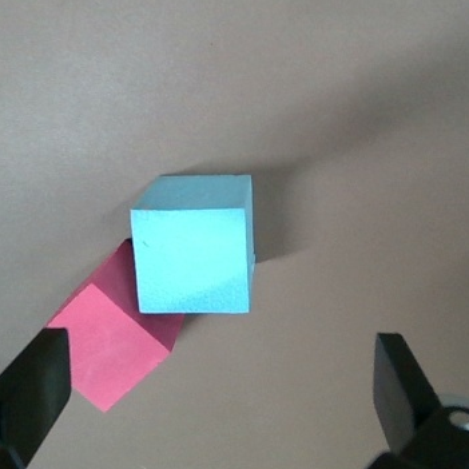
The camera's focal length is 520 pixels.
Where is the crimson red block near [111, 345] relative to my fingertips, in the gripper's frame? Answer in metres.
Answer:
0.070 metres left, 0.049 metres down, 0.118 metres forward.
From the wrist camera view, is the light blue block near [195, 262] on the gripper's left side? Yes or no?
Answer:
Yes.
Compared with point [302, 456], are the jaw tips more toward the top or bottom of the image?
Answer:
Top.
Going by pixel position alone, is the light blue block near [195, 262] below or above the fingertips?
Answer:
Above.
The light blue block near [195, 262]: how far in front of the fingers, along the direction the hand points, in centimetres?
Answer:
10.4 centimetres.
